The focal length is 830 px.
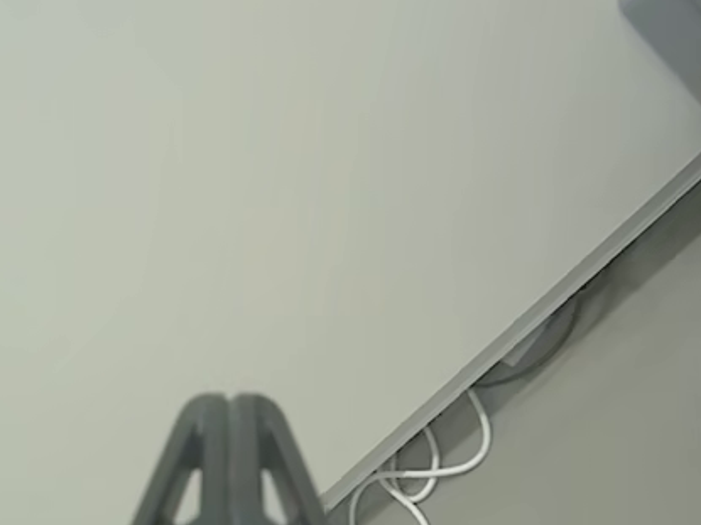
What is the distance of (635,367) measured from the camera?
0.768 metres

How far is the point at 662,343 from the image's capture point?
762 mm

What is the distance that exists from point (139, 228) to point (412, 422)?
33.1cm

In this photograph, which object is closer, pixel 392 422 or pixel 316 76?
pixel 316 76

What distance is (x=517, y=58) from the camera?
693 mm

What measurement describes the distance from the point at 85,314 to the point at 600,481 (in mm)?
466

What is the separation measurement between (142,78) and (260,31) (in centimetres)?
9.6

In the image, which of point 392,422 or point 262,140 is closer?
point 262,140

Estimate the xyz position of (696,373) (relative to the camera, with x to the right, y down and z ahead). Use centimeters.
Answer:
(28.3, 9.4, 71.6)

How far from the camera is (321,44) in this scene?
0.657 meters

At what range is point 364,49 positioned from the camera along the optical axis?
66.6 centimetres

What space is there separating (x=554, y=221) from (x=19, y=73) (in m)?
0.460

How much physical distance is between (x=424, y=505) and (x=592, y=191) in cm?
34.4

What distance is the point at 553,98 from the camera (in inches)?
28.08

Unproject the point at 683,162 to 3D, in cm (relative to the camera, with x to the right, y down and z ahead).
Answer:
(27.9, -8.2, 76.0)

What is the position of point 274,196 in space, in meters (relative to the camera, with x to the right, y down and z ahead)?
(-0.065, -0.054, 0.698)

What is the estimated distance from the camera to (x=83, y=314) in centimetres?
70.8

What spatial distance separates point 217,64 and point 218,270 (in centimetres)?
17.1

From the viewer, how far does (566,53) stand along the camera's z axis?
69.9 cm

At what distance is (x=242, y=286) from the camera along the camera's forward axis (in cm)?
72.5
